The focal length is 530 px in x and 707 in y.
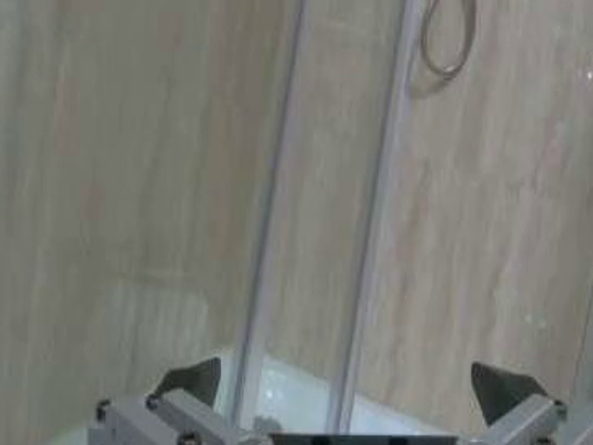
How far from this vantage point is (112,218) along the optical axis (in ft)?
1.835

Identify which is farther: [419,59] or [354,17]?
[419,59]

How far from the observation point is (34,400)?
594 mm

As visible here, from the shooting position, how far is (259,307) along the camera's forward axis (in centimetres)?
50.4

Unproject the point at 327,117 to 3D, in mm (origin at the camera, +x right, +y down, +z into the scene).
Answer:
(30, -74, 489)

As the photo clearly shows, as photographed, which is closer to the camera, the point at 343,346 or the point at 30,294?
the point at 343,346

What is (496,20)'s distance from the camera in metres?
1.168

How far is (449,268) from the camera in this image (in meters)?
1.205

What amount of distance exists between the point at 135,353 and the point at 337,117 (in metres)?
0.273

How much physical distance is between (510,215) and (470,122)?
18.1 cm

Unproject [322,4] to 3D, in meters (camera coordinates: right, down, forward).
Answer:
(0.025, -0.150, 0.477)

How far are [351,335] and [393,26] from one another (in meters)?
0.223

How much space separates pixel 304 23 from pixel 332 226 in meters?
0.143

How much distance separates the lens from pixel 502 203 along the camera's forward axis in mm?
1167

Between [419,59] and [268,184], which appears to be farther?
[419,59]

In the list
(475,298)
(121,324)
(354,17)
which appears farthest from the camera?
(475,298)

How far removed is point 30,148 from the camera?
588 mm

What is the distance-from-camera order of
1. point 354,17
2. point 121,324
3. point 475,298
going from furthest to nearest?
point 475,298 > point 121,324 > point 354,17

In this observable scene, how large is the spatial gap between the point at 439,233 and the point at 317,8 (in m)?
0.815

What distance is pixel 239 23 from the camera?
50.5 centimetres

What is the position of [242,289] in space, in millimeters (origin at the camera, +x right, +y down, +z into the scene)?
(-49, 47, 508)

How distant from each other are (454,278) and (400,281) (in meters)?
0.123

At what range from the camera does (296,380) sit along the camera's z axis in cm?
51.0
